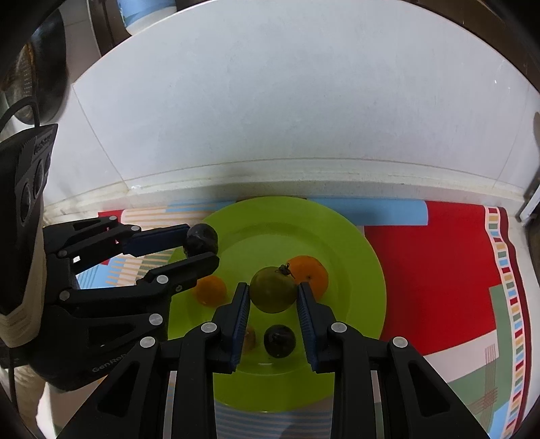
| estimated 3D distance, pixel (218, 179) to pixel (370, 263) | 19.3 cm |
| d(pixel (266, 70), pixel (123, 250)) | 18.6 cm |
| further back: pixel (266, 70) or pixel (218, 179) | Pixel (218, 179) |
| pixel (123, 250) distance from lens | 12.3 cm |
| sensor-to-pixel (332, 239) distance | 20.4 cm |
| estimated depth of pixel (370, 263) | 17.8 cm |
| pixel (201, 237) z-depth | 14.8 cm |
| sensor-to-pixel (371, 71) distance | 12.6 cm |
